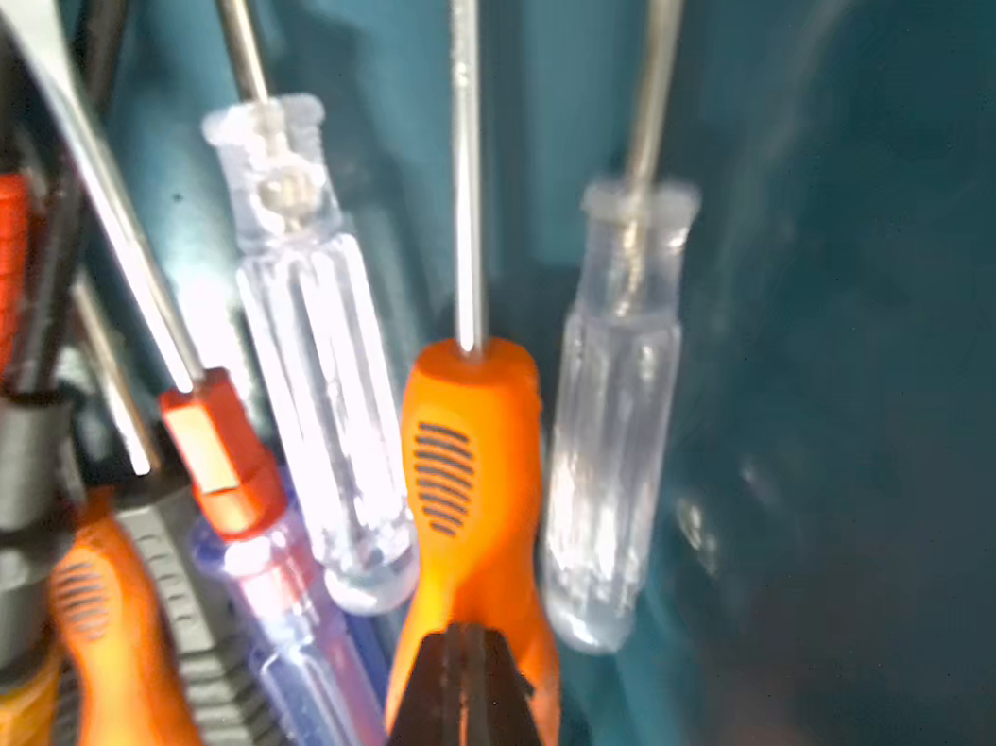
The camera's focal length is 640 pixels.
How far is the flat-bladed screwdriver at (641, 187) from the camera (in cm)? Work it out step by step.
Physical span ≈ 1.3 cm
Edges: (595, 182), (697, 195)
Apparent span = sqrt((697 - 595)^2 + (195 - 182)^2) = 103 px
Distance = focal length * physical span / apparent span = 640 * 1.3 / 103 = 8.1 cm
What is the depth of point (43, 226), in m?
0.084
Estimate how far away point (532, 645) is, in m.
0.089
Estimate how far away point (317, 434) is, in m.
0.089
